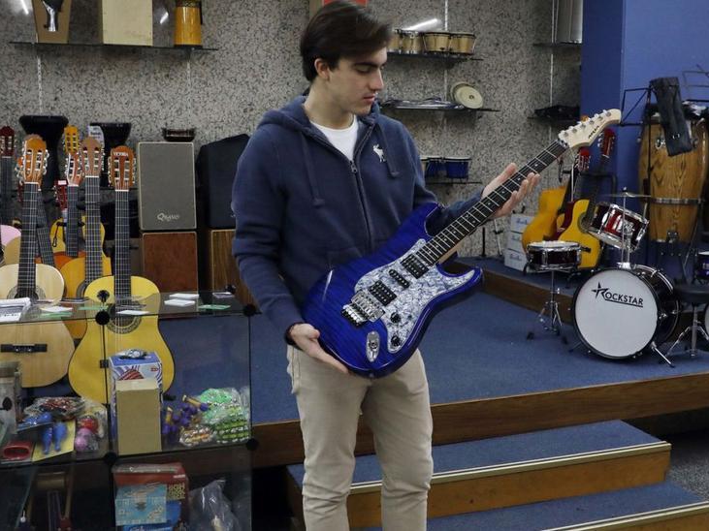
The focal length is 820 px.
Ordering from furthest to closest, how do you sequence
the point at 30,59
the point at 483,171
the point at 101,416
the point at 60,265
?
the point at 483,171, the point at 30,59, the point at 60,265, the point at 101,416

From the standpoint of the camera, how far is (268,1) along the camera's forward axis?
21.0 ft

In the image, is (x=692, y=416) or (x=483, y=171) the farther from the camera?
(x=483, y=171)

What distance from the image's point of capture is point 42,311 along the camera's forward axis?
2685mm

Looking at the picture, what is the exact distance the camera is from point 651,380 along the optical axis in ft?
12.3

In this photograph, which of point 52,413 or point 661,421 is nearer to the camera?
point 52,413

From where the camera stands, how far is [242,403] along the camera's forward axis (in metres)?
2.66

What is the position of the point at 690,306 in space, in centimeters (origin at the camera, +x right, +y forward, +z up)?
(192, 457, -24)

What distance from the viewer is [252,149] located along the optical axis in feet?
6.06

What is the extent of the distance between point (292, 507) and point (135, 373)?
88 cm

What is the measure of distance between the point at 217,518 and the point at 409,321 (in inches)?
49.0

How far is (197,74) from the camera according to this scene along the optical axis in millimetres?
6312

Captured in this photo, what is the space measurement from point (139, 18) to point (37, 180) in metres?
2.11

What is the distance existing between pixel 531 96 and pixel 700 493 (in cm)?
449

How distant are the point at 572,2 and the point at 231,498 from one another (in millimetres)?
5565

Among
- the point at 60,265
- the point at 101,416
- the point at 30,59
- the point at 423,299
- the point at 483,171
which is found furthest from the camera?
the point at 483,171

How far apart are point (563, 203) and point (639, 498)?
3196mm

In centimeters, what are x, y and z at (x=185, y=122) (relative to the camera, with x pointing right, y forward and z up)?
(-128, 633, 109)

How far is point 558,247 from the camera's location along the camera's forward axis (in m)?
4.46

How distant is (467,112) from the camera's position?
706cm

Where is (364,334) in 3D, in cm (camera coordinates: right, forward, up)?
(2, 182, -15)

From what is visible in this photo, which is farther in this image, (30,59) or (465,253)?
(465,253)

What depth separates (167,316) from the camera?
2602 millimetres
